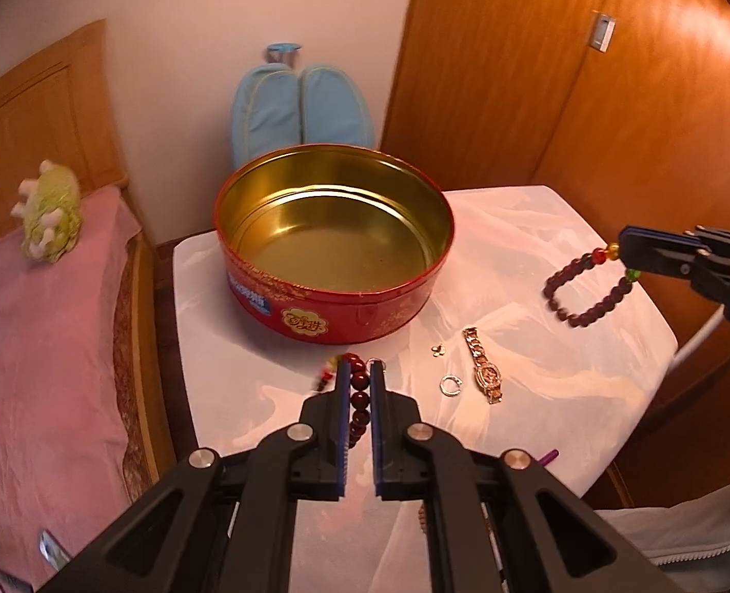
- Which is closer: the small gold charm at (x=437, y=349), the spot at pixel (x=172, y=254)? Answer in a sentence.
- The small gold charm at (x=437, y=349) is closest.
- Find the depth of the gold watch at (x=486, y=371). [centimetres] Tell me briefly.
- Roughly 30.4cm from the viewpoint.
- Which one is more distant from the lens: the spot at pixel (x=120, y=183) or the white cloth at (x=542, y=369)? Tell me briefly.
- The spot at pixel (x=120, y=183).
